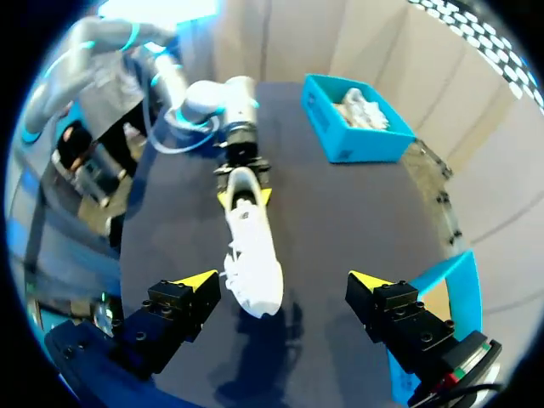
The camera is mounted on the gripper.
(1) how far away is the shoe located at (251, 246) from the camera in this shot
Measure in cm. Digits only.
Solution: 30.1
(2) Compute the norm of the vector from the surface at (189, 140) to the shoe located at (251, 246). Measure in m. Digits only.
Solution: 0.456
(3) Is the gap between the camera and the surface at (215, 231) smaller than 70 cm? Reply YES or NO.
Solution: YES.
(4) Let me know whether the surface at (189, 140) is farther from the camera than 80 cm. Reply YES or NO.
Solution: NO.
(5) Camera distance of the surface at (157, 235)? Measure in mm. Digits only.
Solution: 368
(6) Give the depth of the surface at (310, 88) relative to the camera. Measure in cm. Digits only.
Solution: 54.5
